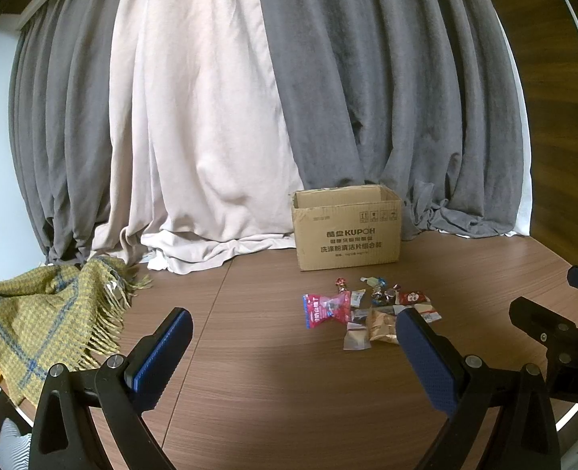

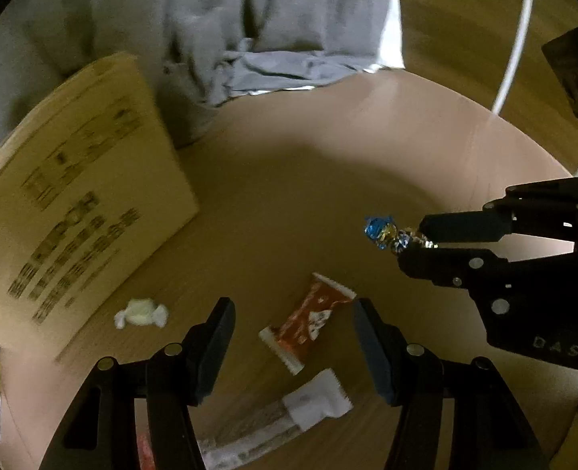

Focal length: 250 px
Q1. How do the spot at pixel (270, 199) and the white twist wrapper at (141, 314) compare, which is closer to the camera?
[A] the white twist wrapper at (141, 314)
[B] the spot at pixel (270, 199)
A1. [A] the white twist wrapper at (141, 314)

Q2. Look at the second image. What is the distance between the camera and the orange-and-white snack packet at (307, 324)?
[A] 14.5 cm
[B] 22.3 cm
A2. [A] 14.5 cm

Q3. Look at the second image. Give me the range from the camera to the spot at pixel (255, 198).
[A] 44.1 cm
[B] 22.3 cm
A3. [B] 22.3 cm

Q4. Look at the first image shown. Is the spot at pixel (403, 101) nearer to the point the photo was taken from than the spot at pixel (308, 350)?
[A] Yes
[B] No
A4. [B] No

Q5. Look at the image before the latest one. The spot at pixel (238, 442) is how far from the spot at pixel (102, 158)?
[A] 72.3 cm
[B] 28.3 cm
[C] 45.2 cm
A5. [A] 72.3 cm

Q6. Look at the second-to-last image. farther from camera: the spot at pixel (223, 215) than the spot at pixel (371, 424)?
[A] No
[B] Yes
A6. [B] Yes

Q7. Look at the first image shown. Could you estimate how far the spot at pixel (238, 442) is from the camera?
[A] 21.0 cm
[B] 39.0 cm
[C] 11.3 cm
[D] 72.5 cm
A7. [A] 21.0 cm

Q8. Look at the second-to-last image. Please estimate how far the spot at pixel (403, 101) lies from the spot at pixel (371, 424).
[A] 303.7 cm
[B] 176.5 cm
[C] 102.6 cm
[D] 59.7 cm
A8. [D] 59.7 cm

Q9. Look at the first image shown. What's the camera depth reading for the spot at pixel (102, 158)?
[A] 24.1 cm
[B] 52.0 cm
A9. [B] 52.0 cm

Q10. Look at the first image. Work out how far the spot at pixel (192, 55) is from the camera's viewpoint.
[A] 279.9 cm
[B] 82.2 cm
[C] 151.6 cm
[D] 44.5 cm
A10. [D] 44.5 cm

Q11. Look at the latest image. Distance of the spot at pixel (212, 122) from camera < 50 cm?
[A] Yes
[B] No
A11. [A] Yes

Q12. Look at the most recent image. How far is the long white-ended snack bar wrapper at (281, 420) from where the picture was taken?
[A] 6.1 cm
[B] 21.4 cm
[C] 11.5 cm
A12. [C] 11.5 cm

